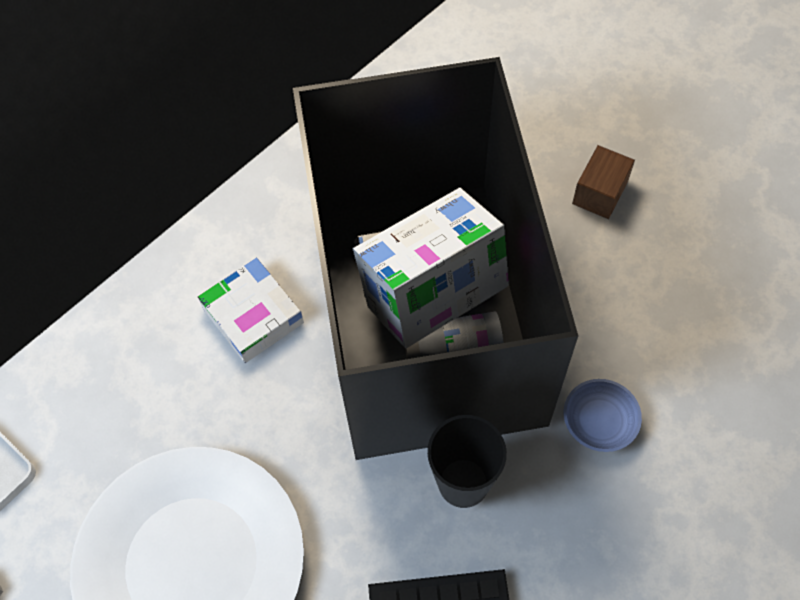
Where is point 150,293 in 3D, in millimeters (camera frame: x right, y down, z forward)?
(-275, -7, 1091)

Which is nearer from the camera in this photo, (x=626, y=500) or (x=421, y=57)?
(x=626, y=500)

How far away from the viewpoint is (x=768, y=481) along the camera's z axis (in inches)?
38.54

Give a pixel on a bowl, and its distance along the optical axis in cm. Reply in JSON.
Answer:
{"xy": [602, 415], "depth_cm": 101.0}

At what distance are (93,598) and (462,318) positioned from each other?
0.448 meters

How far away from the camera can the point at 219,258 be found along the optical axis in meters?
1.109

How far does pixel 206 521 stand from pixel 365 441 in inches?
6.96

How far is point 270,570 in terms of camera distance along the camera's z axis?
942mm

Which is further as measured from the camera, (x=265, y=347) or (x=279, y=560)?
(x=265, y=347)

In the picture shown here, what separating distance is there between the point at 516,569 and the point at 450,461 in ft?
0.397

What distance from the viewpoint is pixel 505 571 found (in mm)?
945

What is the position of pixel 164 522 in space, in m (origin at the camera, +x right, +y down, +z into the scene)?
(-0.231, 0.218, 0.971)

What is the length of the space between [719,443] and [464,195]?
36.8 cm

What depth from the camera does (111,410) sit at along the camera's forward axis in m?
1.030

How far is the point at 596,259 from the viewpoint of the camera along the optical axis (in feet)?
3.599

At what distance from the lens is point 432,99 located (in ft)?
3.221

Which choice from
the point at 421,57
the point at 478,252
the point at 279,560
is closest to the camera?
the point at 478,252

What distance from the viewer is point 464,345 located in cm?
100.8

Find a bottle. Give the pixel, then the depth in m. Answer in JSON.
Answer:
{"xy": [459, 336], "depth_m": 1.008}
